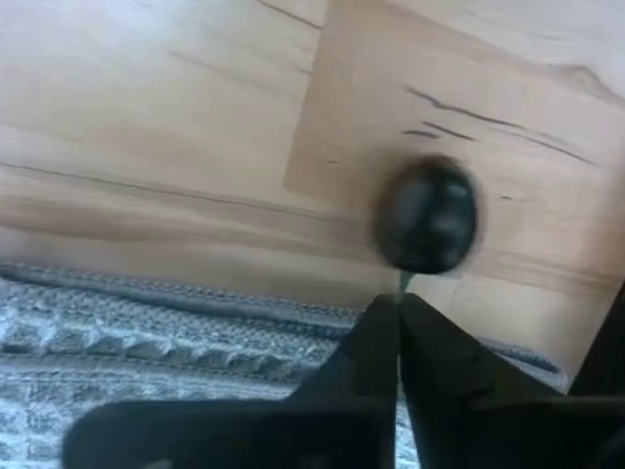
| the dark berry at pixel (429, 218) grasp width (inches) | 1 |
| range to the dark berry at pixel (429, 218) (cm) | 9 |
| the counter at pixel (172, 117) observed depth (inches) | 3 |
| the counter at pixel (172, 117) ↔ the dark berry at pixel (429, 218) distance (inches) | 2 |
